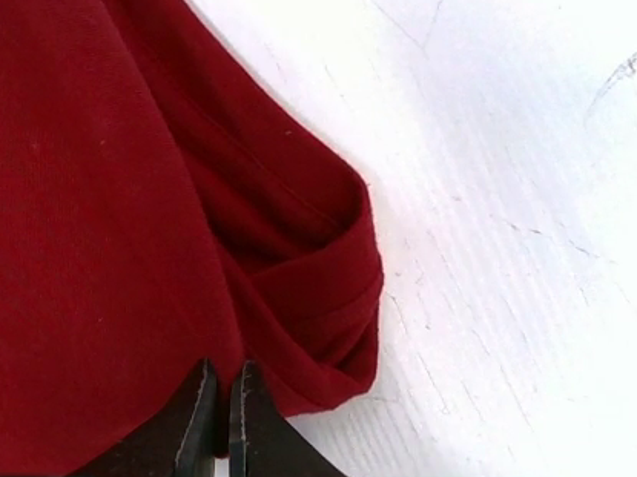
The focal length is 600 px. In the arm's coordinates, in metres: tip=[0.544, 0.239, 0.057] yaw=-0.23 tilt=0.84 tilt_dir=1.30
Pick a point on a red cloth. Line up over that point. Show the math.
Red cloth: pixel (39, 201)
Spot straight below the gripper: (227, 360)
Gap right in the picture ~ -0.052 m
Gap up in the picture ~ 0.044 m
Picture right, in the arm's axes = (cos(yaw), sin(yaw)) = (cos(-0.23), sin(-0.23)) = (0.974, -0.228)
Picture up, in the arm's axes = (-sin(yaw), cos(yaw)) = (0.228, 0.974)
Move = gap right * picture right + gap up * picture up = -0.052 * (0.974, -0.228) + 0.044 * (0.228, 0.974) = (-0.041, 0.055) m
Target = tip + move = (0.544, 0.239) + (-0.041, 0.055) = (0.503, 0.294) m
Length of the move = sqrt((-0.041)**2 + 0.055**2) = 0.069 m
Lined up already (within 0.02 m)? 0.069 >= 0.02, so no
